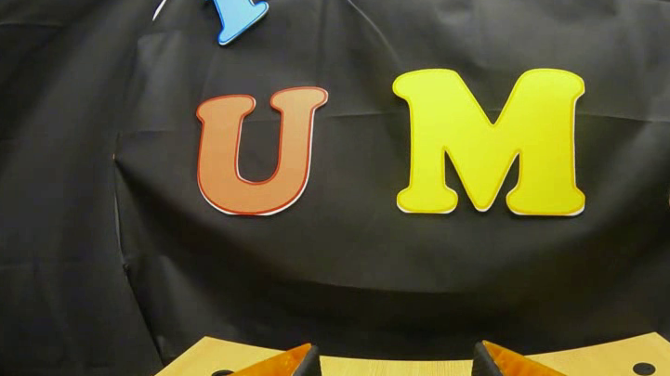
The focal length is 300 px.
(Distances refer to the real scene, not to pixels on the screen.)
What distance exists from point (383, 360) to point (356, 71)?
24.07 inches

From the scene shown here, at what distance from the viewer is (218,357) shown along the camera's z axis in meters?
0.481

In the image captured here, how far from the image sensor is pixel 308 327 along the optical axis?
0.530 m

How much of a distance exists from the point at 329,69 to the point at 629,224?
25.48 inches

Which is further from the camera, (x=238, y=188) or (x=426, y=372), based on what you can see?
(x=238, y=188)

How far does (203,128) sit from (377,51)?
38.3cm

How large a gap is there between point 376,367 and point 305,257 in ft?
0.877

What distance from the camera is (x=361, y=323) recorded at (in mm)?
502

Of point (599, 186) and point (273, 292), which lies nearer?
point (599, 186)

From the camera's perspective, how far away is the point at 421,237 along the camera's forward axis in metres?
0.467

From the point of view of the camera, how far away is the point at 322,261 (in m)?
0.510

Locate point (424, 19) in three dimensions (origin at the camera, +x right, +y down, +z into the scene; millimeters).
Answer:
(145, -368, 465)

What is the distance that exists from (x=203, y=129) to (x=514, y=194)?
60.1 centimetres

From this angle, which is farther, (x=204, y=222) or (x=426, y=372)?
(x=204, y=222)

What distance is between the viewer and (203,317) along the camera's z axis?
589 mm

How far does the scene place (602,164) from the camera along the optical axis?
35.0cm

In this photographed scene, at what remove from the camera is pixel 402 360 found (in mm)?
483

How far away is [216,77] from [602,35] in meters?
0.793

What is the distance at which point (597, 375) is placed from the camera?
0.252 metres

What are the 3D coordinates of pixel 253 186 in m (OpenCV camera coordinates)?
(-0.153, -0.006, 0.541)

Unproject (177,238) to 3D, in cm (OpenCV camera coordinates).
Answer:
(-35.8, 11.5, 59.0)
